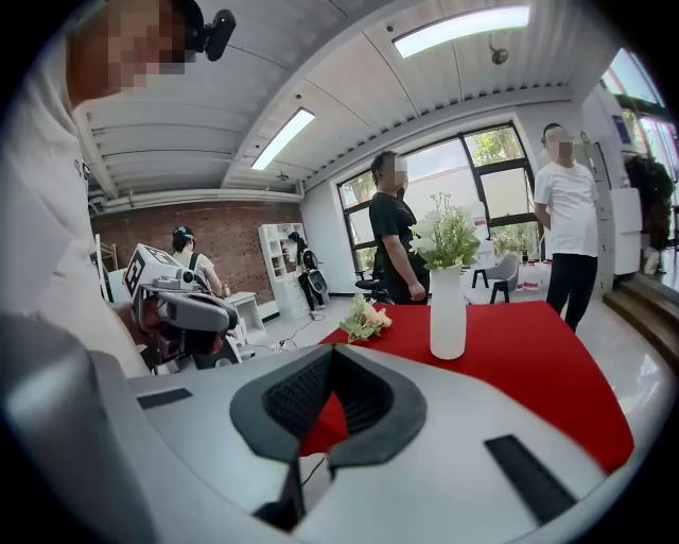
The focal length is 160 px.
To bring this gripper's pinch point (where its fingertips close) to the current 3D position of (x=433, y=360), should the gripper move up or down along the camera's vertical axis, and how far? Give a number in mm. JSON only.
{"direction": "down", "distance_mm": 187}

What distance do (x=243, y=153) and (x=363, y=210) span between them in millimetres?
2449

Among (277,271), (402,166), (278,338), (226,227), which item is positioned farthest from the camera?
(277,271)

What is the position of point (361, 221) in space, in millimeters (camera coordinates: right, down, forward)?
(537, -1006, 3403)

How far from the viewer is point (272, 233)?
3.152 m

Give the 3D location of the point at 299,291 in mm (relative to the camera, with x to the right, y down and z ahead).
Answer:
(-728, 473, 3105)

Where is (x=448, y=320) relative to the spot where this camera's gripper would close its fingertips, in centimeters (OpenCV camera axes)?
(26.1, 6.7, 20.7)

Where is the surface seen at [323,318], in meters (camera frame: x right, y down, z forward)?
(-0.246, 0.919, 2.841)

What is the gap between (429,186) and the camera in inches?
95.26

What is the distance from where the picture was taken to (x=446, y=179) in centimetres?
219.8

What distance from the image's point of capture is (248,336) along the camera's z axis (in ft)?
7.571

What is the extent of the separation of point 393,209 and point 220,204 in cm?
327.1

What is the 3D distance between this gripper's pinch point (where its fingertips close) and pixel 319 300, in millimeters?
3351

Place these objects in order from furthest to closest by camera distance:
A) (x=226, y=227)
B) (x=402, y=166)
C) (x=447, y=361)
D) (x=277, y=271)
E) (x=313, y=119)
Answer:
(x=277, y=271) → (x=226, y=227) → (x=313, y=119) → (x=402, y=166) → (x=447, y=361)

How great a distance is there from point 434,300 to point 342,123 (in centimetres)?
268.2

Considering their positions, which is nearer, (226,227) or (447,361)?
(447,361)

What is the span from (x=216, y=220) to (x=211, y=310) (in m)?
3.382

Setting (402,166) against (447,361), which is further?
(402,166)

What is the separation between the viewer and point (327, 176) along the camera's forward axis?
125.71 inches

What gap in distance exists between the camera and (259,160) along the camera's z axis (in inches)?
72.61

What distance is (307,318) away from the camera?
298.5cm

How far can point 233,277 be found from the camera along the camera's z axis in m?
2.765

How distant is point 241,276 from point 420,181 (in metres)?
3.797

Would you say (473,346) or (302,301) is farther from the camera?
(302,301)

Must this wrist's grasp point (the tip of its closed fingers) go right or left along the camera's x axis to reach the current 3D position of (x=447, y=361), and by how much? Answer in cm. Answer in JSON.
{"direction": "right", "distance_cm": 28.4}

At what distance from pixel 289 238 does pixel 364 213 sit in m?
1.736

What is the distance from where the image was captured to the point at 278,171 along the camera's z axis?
2863 millimetres
